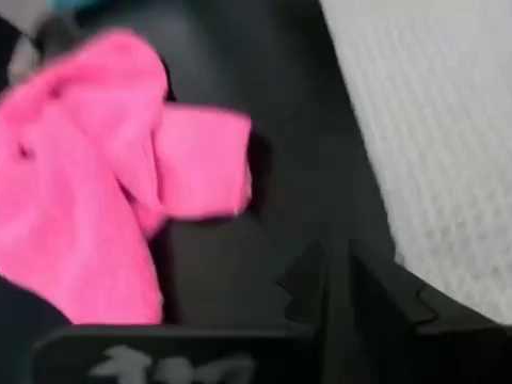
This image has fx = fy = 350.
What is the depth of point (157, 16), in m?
0.297
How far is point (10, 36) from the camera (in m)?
2.122
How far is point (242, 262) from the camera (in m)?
0.192
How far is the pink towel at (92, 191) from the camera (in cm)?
23.1
